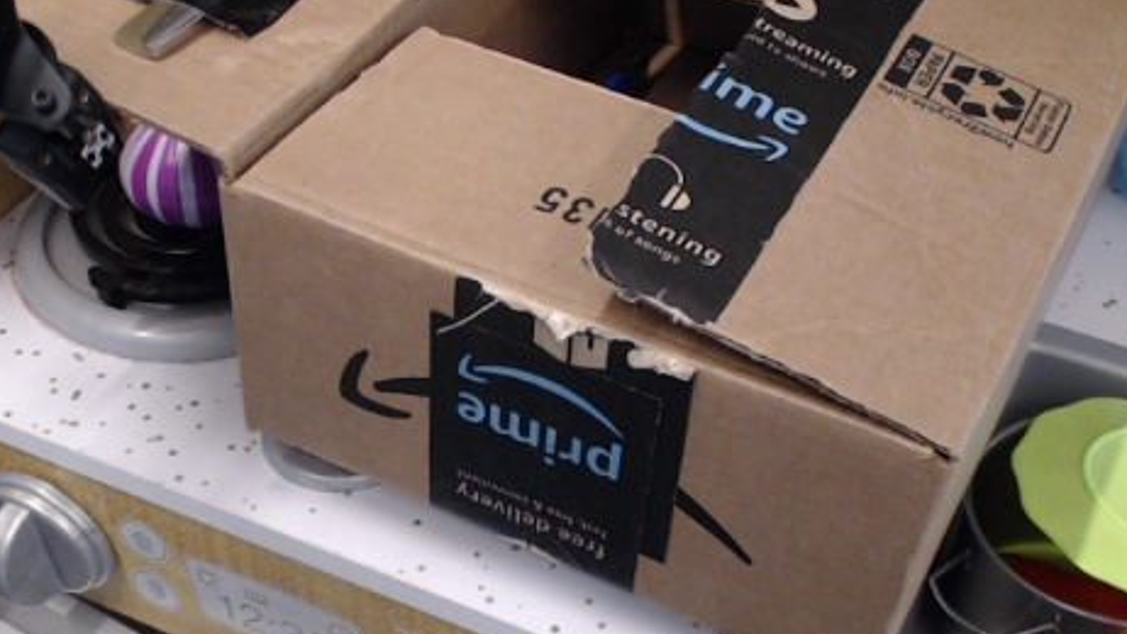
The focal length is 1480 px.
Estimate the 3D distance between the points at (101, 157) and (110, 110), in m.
0.020
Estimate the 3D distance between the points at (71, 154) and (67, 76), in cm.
2.2
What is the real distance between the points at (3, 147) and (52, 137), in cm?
1.3
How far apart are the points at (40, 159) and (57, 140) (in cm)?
0.7
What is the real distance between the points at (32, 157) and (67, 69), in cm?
2.5
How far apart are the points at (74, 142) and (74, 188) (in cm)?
2.6
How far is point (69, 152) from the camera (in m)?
0.400
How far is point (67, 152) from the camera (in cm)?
39.9
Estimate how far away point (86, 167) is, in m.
0.426
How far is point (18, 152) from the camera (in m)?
0.388
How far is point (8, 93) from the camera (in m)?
0.374
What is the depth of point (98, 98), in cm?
40.1
